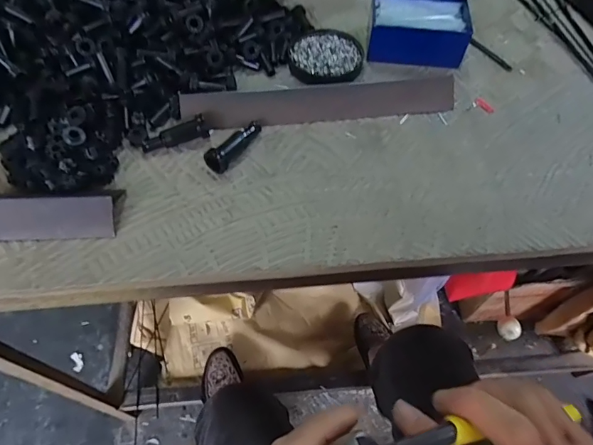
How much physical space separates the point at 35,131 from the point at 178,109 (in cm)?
13.5

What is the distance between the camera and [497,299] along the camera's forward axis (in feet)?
3.35

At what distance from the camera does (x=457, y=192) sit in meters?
0.41

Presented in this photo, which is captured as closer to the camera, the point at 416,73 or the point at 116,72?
the point at 116,72

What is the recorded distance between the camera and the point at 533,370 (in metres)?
0.98

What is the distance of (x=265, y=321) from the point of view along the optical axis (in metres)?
1.03

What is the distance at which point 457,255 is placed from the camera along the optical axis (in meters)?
0.37

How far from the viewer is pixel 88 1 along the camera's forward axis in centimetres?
45.2

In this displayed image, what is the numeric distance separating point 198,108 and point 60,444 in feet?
3.22

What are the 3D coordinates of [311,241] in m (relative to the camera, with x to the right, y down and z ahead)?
(0.013, 0.016, 0.372)

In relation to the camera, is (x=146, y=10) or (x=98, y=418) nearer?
(x=146, y=10)

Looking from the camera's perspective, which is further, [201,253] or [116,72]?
[116,72]

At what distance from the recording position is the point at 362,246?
0.37 meters

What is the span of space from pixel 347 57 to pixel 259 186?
20.5 centimetres

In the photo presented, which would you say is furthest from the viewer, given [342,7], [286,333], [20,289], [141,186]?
[286,333]

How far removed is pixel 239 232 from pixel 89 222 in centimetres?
12.7

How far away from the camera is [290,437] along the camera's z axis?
7.50 inches

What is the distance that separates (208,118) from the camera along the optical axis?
1.449ft

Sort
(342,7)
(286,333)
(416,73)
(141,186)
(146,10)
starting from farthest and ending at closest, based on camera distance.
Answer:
1. (286,333)
2. (342,7)
3. (416,73)
4. (146,10)
5. (141,186)

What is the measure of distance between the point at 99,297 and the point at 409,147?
33.0cm

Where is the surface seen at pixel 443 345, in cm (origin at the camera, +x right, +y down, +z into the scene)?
(18.2, 15.3, 53.5)

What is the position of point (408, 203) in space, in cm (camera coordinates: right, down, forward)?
(10.3, -1.7, 39.9)

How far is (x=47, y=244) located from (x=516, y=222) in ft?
1.35
